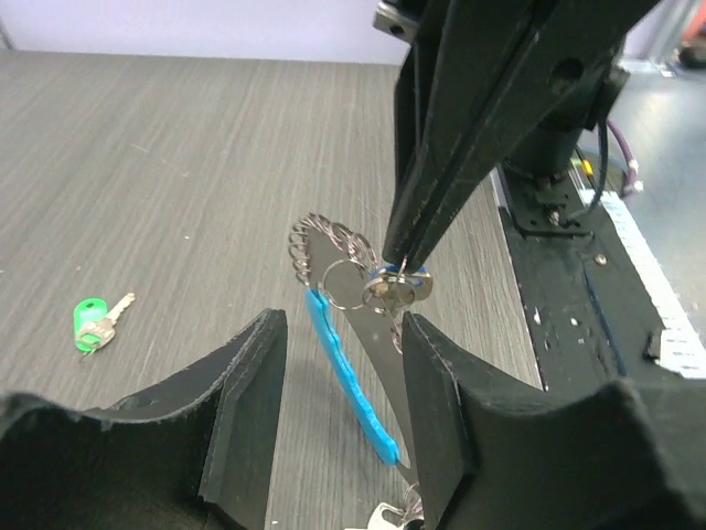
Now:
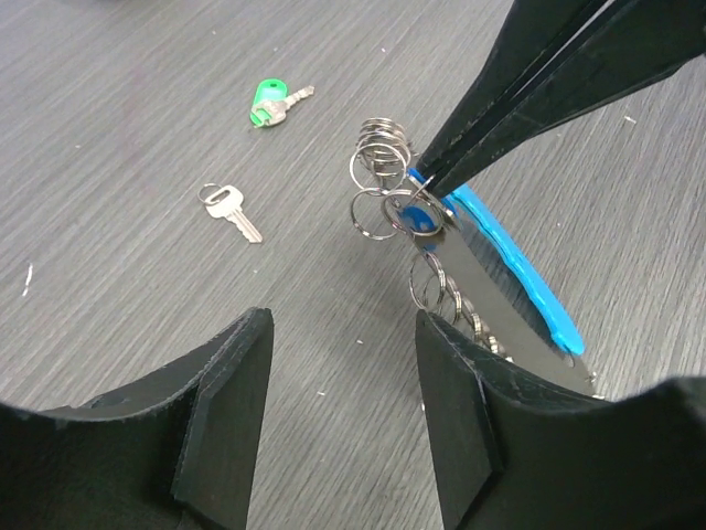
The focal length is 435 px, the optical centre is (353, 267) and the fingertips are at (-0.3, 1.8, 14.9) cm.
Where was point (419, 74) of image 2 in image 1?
[227, 248]
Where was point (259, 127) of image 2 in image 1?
[90, 353]
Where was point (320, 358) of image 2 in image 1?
out of view
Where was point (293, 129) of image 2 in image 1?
[128, 341]
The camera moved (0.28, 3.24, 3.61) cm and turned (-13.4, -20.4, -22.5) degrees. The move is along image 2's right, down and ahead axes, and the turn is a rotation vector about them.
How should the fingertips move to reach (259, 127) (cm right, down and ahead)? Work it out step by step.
In image 1: (90, 353)
Lens distortion: small
With the camera's turn undone = (90, 353) rotated by (13.4, 20.4, 22.5) degrees = (275, 182)
Disparity in y = 182 - 127 = 55 px
Pixels from centre = 182 - 267 = -85 px
Depth = (focal length · move down - pixels from centre · move ahead) / disparity = (435 · 3.24 - (-85) · 3.61) / 55 = (1409.4 - (-306.85)) / 55 = 1716.25 / 55 = 31.2 cm
Right of the camera = (x - centre x) · depth / focal length = (259 - 353) · 31.2 / 435 = -6.7 cm
Down from the camera = (y - centre y) · depth / focal length = (127 - 267) · 31.2 / 435 = -10.0 cm
From the fingertips = (right, down, depth) - fingertips = (-6.7, -10.0, 31.2) - (-0.3, 1.8, 14.9) = (-6.4, -11.8, 16.3) cm
Between the fingers? no
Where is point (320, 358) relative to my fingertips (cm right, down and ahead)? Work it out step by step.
In image 1: out of view, so can't triangulate
Depth ≈ 23.5 cm
Right of the camera = (x - centre x) · depth / focal length = (320 - 353) · 23.5 / 435 = -1.8 cm
Down from the camera = (y - centre y) · depth / focal length = (358 - 267) · 23.5 / 435 = 4.9 cm
From the fingertips = (right, down, depth) - fingertips = (-1.8, 4.9, 23.5) - (-0.3, 1.8, 14.9) = (-1.5, 3.1, 8.6) cm
Between the fingers? no
